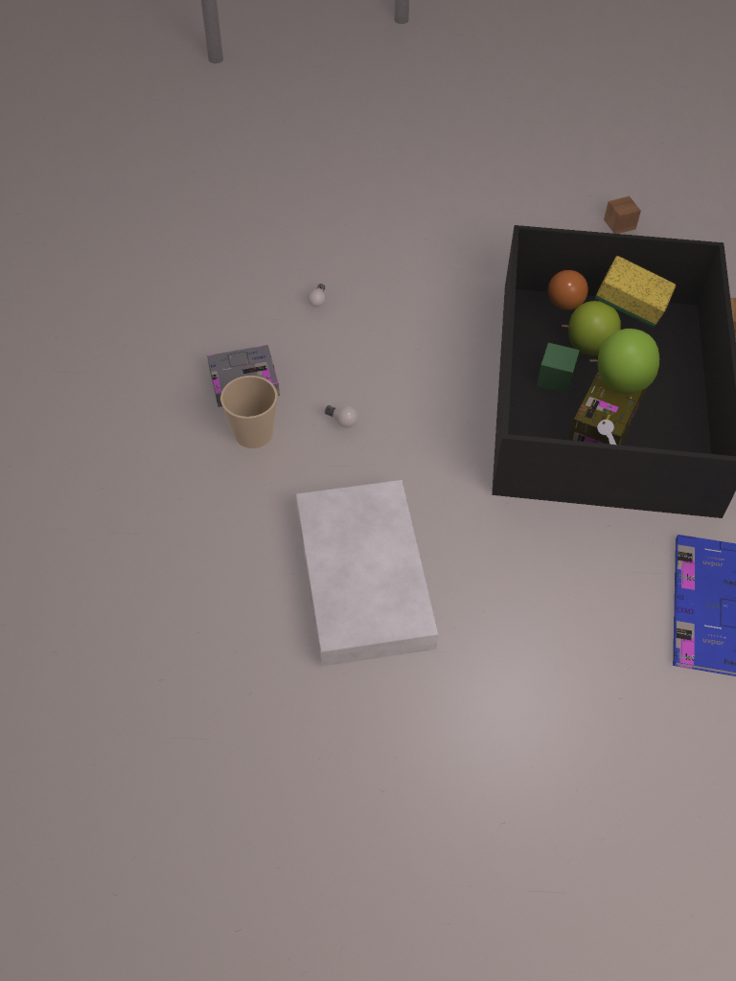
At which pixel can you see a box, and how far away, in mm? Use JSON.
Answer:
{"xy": [364, 573], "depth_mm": 1263}

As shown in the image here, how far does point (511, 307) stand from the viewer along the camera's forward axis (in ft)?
4.64

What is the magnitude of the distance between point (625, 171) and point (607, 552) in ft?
2.57

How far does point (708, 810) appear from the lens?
1134 millimetres

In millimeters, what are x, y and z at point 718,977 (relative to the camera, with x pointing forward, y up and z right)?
(1035, -483, 347)

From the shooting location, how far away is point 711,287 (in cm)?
151.3

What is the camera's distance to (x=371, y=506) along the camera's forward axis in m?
1.32

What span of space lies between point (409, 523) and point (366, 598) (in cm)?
12.0

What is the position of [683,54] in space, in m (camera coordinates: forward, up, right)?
(1.992, 0.833, 0.602)

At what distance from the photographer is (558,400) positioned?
147.3cm

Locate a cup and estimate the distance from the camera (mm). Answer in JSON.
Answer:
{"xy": [249, 403], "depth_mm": 1429}

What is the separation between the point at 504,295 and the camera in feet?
5.23

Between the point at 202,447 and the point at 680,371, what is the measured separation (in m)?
0.69

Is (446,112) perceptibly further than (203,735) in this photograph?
Yes

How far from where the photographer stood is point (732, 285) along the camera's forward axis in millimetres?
1619

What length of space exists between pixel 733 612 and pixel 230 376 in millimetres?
732

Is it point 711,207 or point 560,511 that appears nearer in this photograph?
point 560,511

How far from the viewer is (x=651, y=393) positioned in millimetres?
1483

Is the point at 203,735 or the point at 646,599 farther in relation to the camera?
the point at 646,599
